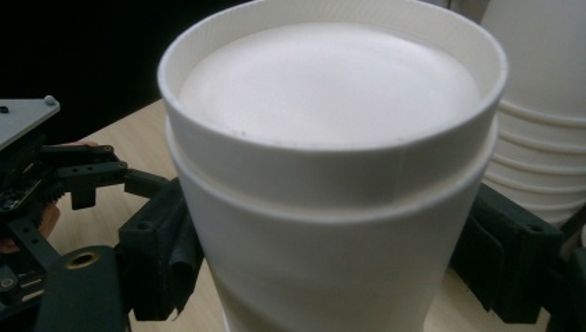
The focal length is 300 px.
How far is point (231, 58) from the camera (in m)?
0.073
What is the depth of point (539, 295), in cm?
6.9
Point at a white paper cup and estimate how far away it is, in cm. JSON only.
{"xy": [335, 270], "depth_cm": 5.3}
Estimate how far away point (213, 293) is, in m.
0.235
